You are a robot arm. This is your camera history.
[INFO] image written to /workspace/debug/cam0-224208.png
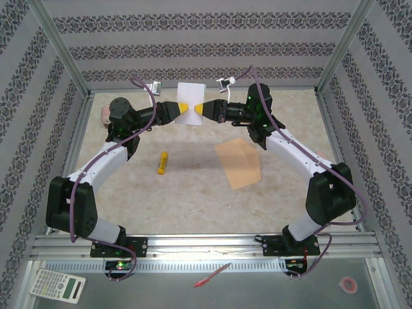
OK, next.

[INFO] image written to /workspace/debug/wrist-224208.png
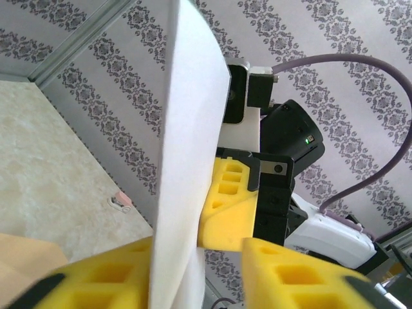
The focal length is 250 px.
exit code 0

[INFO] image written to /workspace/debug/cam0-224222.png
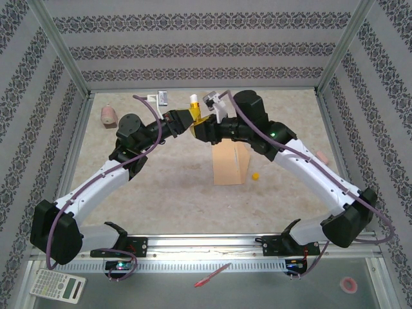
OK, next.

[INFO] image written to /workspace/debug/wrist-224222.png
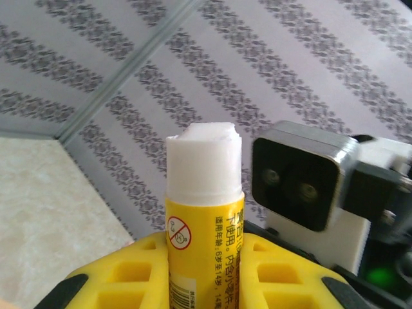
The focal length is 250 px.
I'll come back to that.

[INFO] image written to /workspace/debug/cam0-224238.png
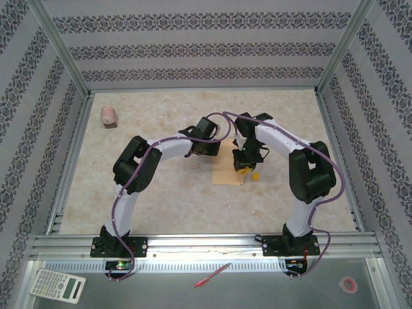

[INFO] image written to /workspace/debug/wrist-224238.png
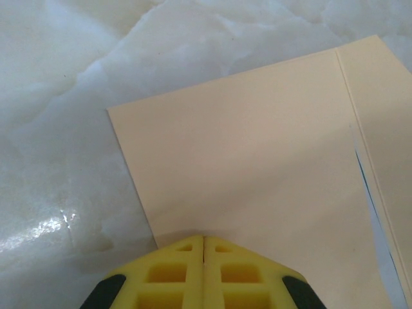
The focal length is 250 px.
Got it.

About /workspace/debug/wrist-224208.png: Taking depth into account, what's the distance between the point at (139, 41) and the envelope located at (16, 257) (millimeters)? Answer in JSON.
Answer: {"answer_mm": 597}
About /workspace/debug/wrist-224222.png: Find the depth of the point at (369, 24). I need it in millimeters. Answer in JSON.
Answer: {"answer_mm": 641}
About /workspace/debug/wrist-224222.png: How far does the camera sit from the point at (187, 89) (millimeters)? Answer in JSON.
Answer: {"answer_mm": 751}
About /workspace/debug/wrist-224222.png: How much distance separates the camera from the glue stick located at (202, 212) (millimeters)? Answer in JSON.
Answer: {"answer_mm": 72}
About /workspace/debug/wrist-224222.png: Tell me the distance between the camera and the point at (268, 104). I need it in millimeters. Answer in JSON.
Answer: {"answer_mm": 701}
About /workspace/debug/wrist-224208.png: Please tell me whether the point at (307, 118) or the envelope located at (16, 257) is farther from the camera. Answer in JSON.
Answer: {"answer": "envelope located at (16, 257)"}
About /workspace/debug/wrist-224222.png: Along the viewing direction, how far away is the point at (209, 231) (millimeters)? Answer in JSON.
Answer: {"answer_mm": 73}
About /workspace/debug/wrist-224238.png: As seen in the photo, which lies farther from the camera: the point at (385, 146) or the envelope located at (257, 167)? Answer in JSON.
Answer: {"answer": "point at (385, 146)"}
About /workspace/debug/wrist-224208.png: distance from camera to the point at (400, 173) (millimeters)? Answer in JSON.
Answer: {"answer_mm": 730}
